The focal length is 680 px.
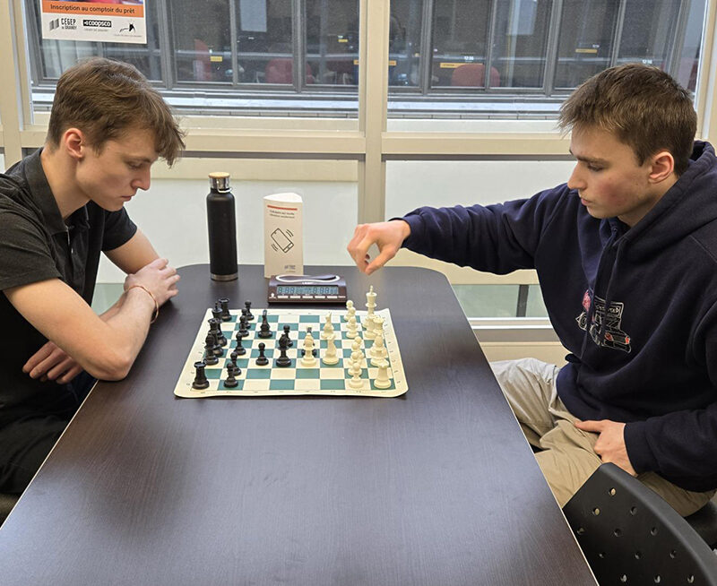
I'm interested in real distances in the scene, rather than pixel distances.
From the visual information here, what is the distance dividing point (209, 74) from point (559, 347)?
175 centimetres

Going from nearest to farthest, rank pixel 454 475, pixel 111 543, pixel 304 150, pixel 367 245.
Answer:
pixel 111 543 < pixel 454 475 < pixel 367 245 < pixel 304 150

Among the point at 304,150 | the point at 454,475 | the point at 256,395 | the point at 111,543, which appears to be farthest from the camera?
the point at 304,150

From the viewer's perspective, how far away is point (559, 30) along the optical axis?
2.51 meters

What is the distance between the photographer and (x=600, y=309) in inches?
58.8

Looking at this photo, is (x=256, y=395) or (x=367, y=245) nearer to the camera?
(x=256, y=395)

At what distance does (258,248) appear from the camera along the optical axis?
2867 millimetres

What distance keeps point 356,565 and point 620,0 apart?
7.78 ft

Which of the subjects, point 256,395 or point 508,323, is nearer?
point 256,395

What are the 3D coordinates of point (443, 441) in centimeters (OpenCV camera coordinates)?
(14, 24, 108)

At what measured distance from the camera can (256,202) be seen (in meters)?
2.79

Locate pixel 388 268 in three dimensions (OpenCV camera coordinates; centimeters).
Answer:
(9, -7, 198)

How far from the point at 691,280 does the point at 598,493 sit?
20.2 inches

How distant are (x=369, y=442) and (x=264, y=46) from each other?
1.83 meters

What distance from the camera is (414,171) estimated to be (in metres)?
2.70

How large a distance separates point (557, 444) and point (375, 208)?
1345 mm

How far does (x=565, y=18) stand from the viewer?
2496mm

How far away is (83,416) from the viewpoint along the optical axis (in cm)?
113

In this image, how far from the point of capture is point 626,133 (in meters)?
1.35

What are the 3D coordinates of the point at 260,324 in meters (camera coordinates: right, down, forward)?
(-0.22, 0.07, 1.50)

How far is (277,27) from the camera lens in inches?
96.0

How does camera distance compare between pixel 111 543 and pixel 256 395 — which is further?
pixel 256 395

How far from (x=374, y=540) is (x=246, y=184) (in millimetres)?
2053
